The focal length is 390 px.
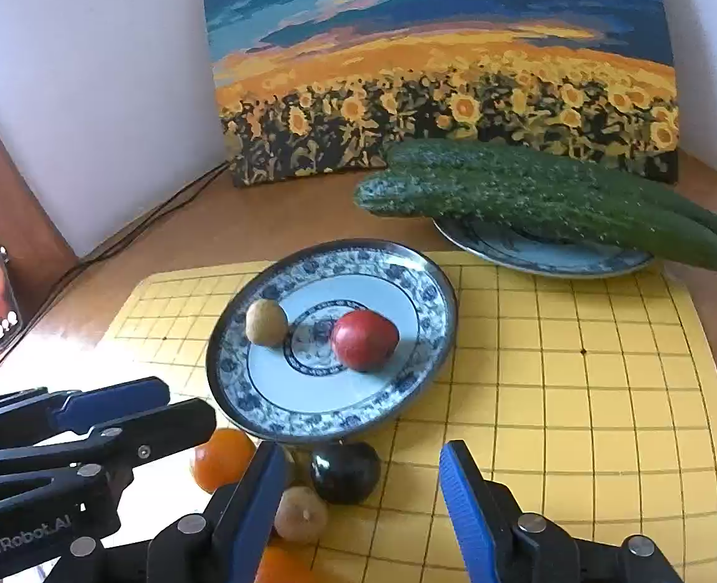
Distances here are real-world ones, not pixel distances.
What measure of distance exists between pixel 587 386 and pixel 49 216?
2.141 feet

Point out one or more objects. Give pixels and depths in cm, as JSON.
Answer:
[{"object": "red apple", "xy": [365, 341], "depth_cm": 18.3}, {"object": "blue-patterned plate", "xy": [326, 412], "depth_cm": 18.5}, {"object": "brown kiwi", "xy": [267, 322], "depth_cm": 21.7}, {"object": "dark plum", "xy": [346, 471], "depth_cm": 14.2}, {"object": "sunflower painting", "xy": [444, 56], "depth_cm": 31.1}]

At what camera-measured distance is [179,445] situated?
0.126 meters

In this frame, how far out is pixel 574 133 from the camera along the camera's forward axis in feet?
0.979

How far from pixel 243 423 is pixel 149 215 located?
438mm

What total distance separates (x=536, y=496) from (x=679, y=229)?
0.543ft

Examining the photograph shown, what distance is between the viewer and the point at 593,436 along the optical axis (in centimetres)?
14.4

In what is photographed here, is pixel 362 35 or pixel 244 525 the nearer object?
pixel 244 525

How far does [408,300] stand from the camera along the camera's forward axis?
0.745ft

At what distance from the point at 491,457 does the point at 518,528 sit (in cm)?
9.2

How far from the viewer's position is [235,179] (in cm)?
44.1

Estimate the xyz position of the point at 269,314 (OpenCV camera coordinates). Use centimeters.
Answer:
(-5.1, 1.2, 21.8)

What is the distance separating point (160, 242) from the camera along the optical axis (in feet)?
1.354

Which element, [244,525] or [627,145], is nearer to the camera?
[244,525]

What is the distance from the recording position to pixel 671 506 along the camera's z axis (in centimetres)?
10.6

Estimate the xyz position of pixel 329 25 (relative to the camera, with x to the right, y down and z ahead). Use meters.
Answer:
(-0.031, -0.279, 0.329)

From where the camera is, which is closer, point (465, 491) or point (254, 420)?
point (465, 491)

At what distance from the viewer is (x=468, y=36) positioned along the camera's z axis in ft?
0.966
